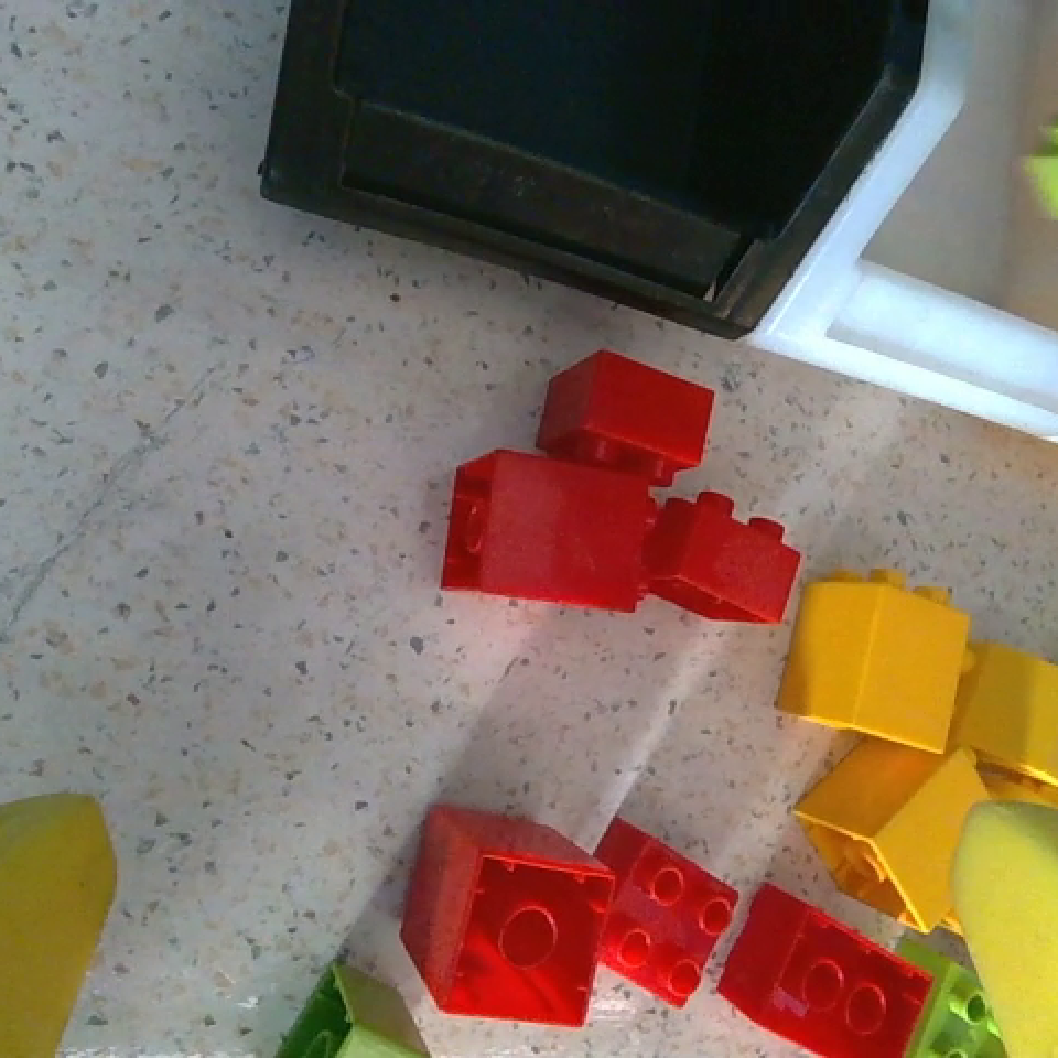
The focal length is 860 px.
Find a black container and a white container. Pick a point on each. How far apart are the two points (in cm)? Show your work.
Black container: at (653, 155), depth ≈ 23.6 cm
White container: at (911, 307), depth ≈ 21.3 cm
Difference in the image plane ≈ 7.7 cm
Depth difference = 23.6 - 21.3 = 2.3 cm
Straight-line distance = √(difference in the image plane² + depth difference²) = √(7.7² + 2.3²) = 8.0 cm
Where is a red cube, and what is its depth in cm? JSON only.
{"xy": [510, 902], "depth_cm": 17.4}
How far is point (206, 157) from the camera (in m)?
0.199
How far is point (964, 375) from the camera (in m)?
0.229
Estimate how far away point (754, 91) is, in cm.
21.3
